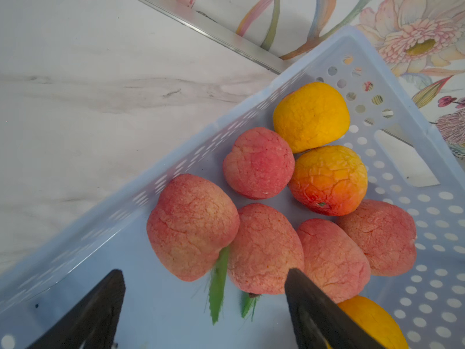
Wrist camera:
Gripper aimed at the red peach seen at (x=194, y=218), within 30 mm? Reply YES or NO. YES.
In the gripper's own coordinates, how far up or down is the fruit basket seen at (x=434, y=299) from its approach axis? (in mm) It's 99 mm down in the gripper's frame.
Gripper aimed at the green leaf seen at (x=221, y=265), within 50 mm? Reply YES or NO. YES.
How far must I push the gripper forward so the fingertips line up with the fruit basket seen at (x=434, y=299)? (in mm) It's 51 mm.
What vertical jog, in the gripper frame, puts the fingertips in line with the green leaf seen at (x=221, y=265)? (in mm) The gripper should go 23 mm down.
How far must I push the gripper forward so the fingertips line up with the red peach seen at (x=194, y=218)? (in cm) Around 3.1 cm forward.
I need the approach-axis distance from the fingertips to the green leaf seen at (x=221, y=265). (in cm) Around 2.6 cm forward.
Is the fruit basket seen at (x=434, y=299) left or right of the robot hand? Going by the photo, right.
